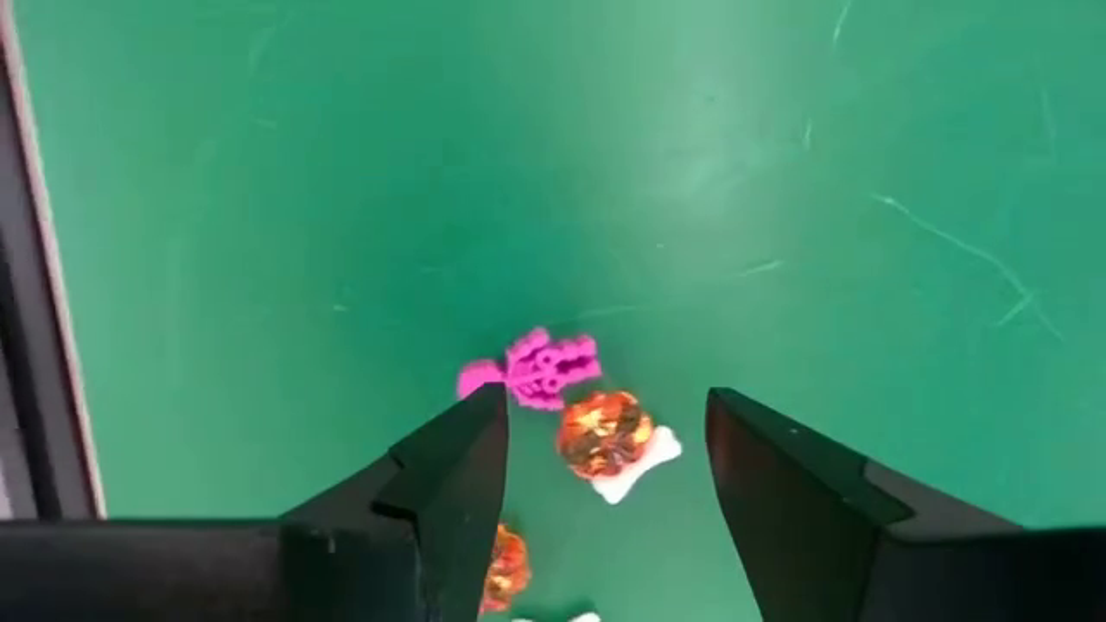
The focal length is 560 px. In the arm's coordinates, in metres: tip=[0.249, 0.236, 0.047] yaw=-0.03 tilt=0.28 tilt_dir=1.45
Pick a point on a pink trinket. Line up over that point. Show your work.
Pink trinket: pixel (538, 367)
Going straight down, the gripper lands at: (603, 383)
Error right in the picture ≈ -0.015 m
Error up in the picture ≈ 0.005 m
Picture right, in the arm's axes = (cos(yaw), sin(yaw)) = (cos(-0.03), sin(-0.03)) = (1.000, -0.030)
Picture up, in the arm's axes = (-sin(yaw), cos(yaw)) = (0.030, 1.000)
Move = error right × picture right + error up × picture up = -0.015 × (1.000, -0.030) + 0.005 × (0.030, 1.000) = (-0.015, 0.005) m
Target = tip + move = (0.249, 0.236) + (-0.015, 0.005) = (0.234, 0.241) m
Length of the move = √((-0.015)² + 0.005²) = 0.016 m
Already lined up (within 0.02 m)? 0.016 < 0.02, so yes
